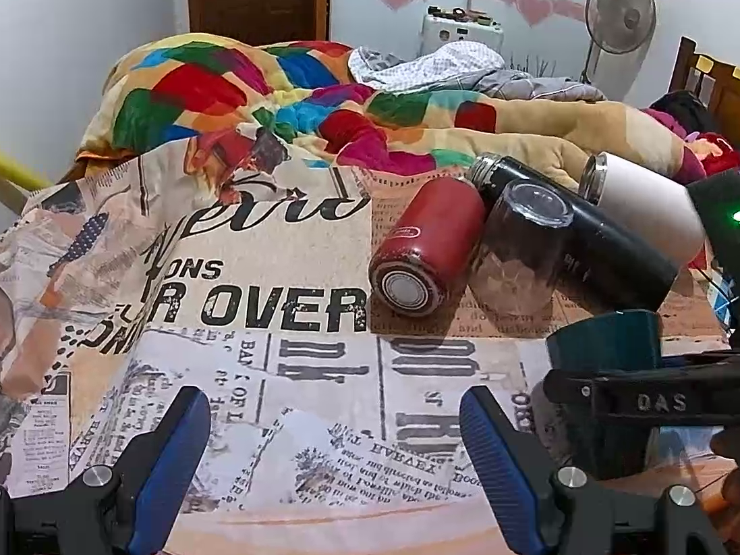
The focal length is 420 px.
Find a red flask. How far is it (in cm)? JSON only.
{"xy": [426, 249], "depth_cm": 25.7}
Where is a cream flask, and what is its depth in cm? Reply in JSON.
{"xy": [647, 213], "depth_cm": 30.4}
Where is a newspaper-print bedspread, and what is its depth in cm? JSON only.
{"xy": [266, 358], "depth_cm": 27.1}
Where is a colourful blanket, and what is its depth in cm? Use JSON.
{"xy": [266, 101], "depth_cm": 77.9}
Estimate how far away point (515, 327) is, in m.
0.288
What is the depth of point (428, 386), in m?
0.254
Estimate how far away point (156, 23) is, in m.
1.991
